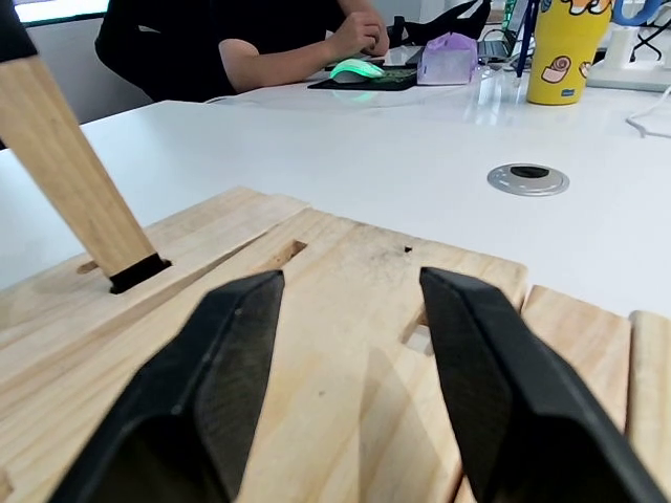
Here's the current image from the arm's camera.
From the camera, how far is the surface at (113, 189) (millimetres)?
approx. 149 millimetres
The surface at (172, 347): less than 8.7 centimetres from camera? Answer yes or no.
yes
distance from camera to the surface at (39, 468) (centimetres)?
approx. 9.4 centimetres
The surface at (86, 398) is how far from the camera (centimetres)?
approx. 11.2 centimetres
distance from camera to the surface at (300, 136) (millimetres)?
approx. 416 millimetres
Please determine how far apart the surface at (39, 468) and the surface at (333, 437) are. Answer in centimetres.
approx. 9.0 centimetres
